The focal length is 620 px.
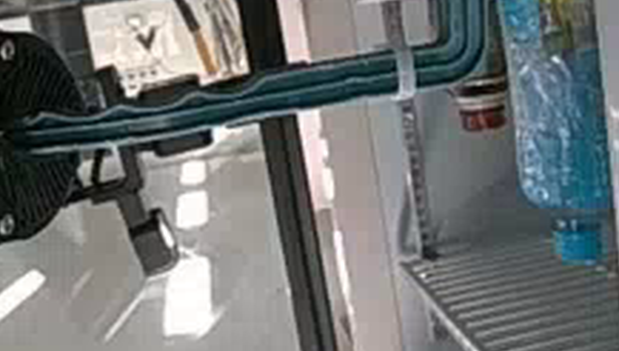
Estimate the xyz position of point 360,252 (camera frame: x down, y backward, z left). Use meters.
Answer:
(0.082, -0.674, -0.054)

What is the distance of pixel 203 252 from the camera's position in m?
0.718

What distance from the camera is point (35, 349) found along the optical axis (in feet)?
2.362

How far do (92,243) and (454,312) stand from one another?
0.407m

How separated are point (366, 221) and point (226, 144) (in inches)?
7.01

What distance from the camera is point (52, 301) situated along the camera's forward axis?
0.712 metres

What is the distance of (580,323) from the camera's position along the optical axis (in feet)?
1.665

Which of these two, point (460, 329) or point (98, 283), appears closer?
point (460, 329)

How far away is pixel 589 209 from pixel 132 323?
1.715 feet

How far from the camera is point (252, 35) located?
63.2cm

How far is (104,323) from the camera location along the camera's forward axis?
28.45 inches

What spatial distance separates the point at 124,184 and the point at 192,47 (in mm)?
253

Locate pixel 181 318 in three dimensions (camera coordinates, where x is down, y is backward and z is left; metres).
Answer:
(0.167, -0.730, 0.152)

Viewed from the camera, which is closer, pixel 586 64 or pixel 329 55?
pixel 586 64

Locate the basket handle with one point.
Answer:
[286, 95]

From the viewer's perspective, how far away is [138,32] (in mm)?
688

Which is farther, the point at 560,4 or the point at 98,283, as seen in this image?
the point at 98,283

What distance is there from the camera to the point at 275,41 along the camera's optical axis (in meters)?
0.633
